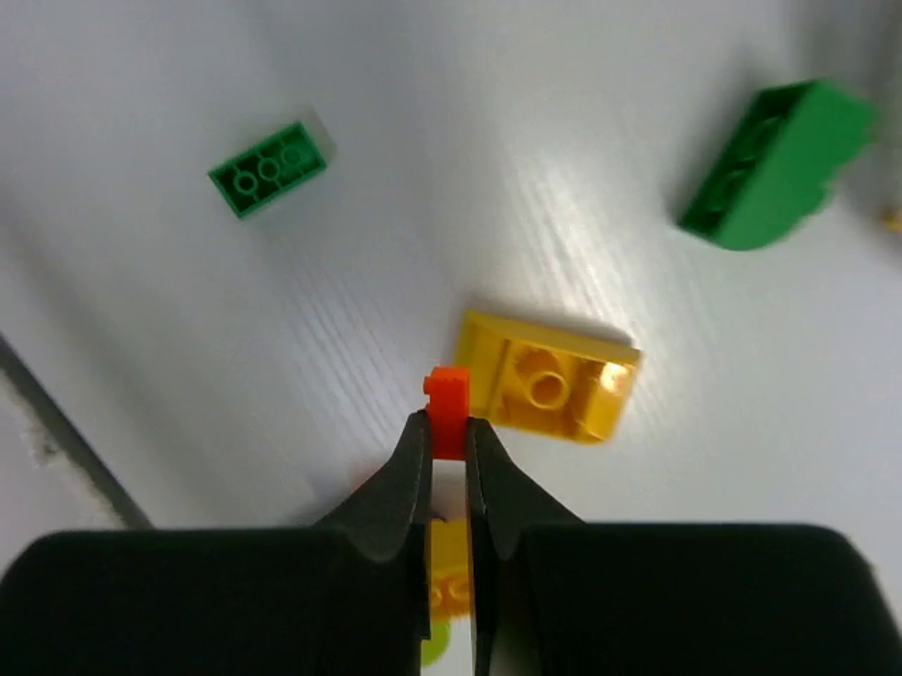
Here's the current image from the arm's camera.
Prompt: Someone told to hand over the right one of the small green brick at (283, 161) and the small red-orange plastic brick at (446, 386), as seen in this photo, gives the small green brick at (283, 161). Was that wrong?
Response: Yes

Prompt: A box must be placed so both the small red-orange plastic brick at (446, 386) and the small green brick at (283, 161) are to its left in the image. Which one should it sit just beside, the small red-orange plastic brick at (446, 386) or the small green brick at (283, 161)?
Response: The small red-orange plastic brick

Prompt: With y measured downward from the top of the image, whose center has the higher y number, the small green brick at (283, 161) or the small red-orange plastic brick at (446, 386)?
Response: The small red-orange plastic brick

